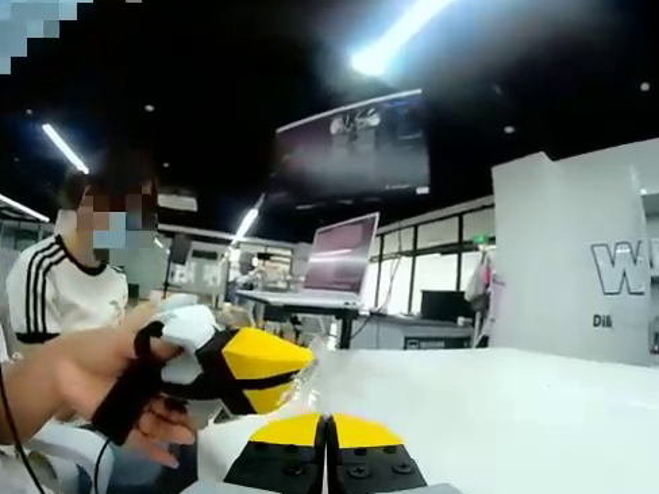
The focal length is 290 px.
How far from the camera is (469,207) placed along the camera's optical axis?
3.957 meters

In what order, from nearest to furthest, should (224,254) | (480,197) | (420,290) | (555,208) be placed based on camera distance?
1. (555,208)
2. (480,197)
3. (420,290)
4. (224,254)

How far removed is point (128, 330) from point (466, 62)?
2.447 metres

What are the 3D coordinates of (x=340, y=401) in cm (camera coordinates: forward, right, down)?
(33.7, 1.7, 20.3)

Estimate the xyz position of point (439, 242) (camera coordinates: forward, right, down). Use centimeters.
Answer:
(440.1, 178.5, -10.9)

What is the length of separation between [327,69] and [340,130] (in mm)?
1534

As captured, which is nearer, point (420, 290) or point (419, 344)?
point (419, 344)

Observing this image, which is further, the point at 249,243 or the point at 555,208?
the point at 249,243

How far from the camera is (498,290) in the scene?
251.2 centimetres

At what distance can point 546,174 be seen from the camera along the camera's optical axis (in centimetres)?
234.0

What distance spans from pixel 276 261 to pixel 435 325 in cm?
393.8

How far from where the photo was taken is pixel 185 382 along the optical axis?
0.143 metres

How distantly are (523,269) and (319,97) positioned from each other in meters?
2.566

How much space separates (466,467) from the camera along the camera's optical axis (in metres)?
0.167

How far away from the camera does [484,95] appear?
6.444 feet

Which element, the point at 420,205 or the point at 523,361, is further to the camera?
the point at 420,205

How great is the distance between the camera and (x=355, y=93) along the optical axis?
7.438 ft

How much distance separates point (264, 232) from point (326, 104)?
12.544ft

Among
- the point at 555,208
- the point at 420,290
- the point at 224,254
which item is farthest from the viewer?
the point at 224,254

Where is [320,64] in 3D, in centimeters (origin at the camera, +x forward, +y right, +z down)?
(193.5, -5.5, -147.3)

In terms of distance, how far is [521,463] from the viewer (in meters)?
0.156

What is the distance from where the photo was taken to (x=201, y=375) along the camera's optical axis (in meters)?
0.143

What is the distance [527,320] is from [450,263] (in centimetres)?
192.9
